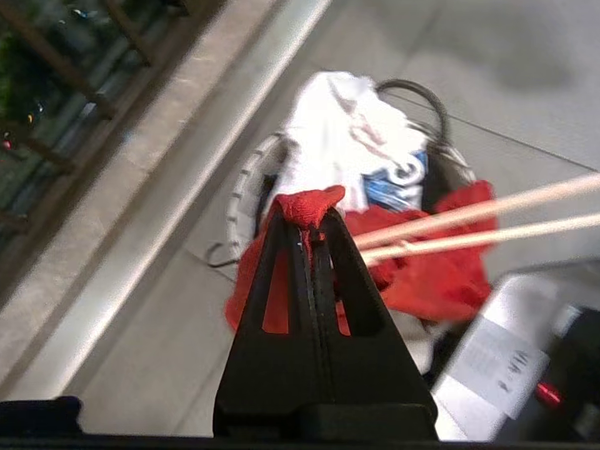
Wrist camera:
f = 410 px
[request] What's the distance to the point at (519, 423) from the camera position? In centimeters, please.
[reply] 56.6 centimeters
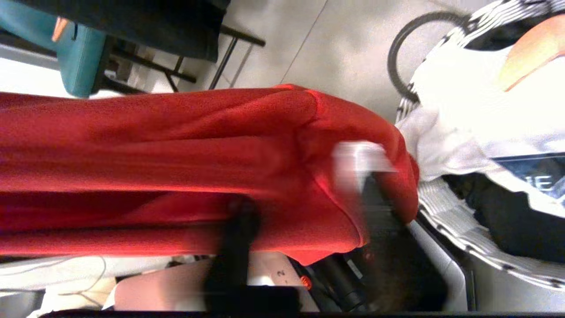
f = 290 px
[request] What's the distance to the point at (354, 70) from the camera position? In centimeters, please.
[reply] 87.0 centimeters
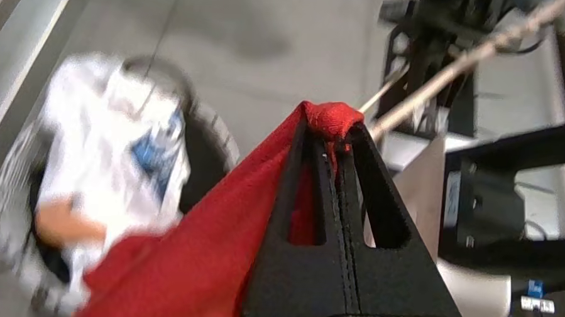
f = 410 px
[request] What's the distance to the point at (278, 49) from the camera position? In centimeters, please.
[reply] 123.5 centimeters
